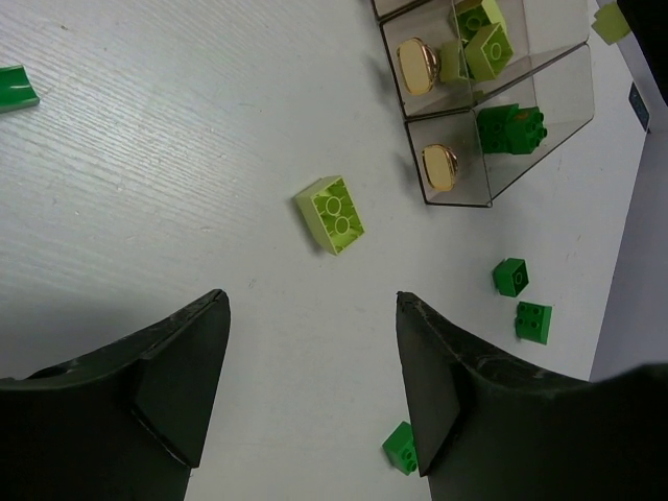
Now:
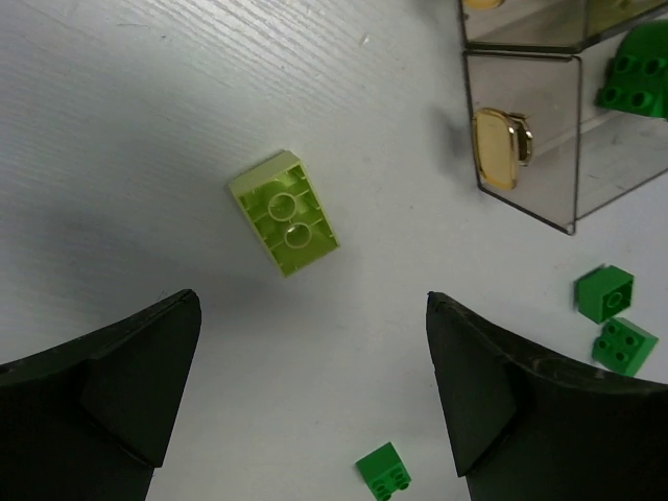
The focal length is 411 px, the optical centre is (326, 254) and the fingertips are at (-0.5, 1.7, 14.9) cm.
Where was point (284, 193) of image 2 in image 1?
[333, 196]
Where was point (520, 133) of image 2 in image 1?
[451, 155]
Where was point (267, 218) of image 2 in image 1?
[326, 213]
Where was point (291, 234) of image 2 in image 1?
[338, 224]
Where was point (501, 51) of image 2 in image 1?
[428, 116]
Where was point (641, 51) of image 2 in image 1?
[489, 121]
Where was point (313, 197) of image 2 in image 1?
[349, 199]
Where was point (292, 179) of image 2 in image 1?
[337, 187]
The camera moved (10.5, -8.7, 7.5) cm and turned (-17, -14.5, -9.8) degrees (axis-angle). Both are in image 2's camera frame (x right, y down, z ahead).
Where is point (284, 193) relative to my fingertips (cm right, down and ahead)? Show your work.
Same point in image 1: (333, 196)
Lens distortion: small
Without the rotation = (333, 196) rotated by (17, 14.5, 9.8) degrees = (469, 69)
Shift in x = 469 − 284 = 185 px
Pixels from centre = 469 − 326 = 143 px
Depth = (focal length × move right − pixels from centre × move ahead) / shift = (411 × 10.5 − 143 × 7.5) / 185 = (4315.5 − 1072.5) / 185 = 3243 / 185 = 17.5 cm
Right of the camera = (x − centre x) × depth / focal length = (284 − 326) × 17.5 / 411 = -1.8 cm
Down from the camera = (y − centre y) × depth / focal length = (193 − 254) × 17.5 / 411 = -2.6 cm
From the fingertips = (right, down, depth) − fingertips = (-1.8, -2.6, 17.5) − (-0.5, 1.7, 14.9) = (-1.3, -4.3, 2.6) cm
Between the fingers? no
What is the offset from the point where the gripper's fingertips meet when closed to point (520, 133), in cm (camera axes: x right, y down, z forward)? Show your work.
Same point in image 1: (451, 155)
Lens distortion: small
Without the rotation = (451, 155) rotated by (17, 14.5, 9.8) degrees = (636, 28)
Shift in x = 636 − 520 = 116 px
Pixels from centre = 636 − 326 = 310 px
Depth = (focal length × move right − pixels from centre × move ahead) / shift = (411 × 10.5 − 310 × 7.5) / 116 = (4315.5 − 2325) / 116 = 1990.5 / 116 = 17.2 cm
Right of the camera = (x − centre x) × depth / focal length = (520 − 326) × 17.2 / 411 = 8.1 cm
Down from the camera = (y − centre y) × depth / focal length = (133 − 254) × 17.2 / 411 = -5.1 cm
From the fingertips = (right, down, depth) − fingertips = (8.1, -5.1, 17.2) − (-0.5, 1.7, 14.9) = (8.6, -6.8, 2.3) cm
Between the fingers? no
